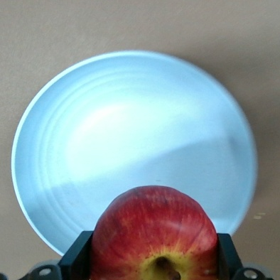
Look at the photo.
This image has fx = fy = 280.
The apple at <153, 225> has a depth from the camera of 129 mm.
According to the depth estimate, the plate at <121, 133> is 243 mm from the camera.
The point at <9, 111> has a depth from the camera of 249 mm.
